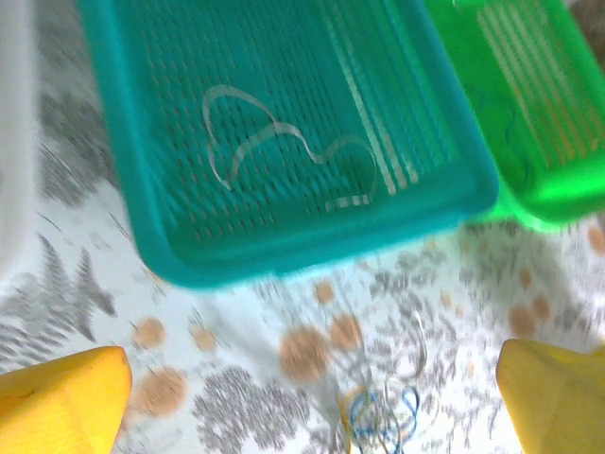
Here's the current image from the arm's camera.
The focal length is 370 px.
With the camera unmoved, the horizontal direction the white basket located at (x=17, y=26) must move in to be centred is right.
The vertical direction in the picture that takes the teal basket located at (x=290, y=136) to the white basket located at (x=17, y=26) is up.
For the teal basket located at (x=290, y=136) to get to the white basket located at (x=17, y=26), it must be dragged across the image to the left.
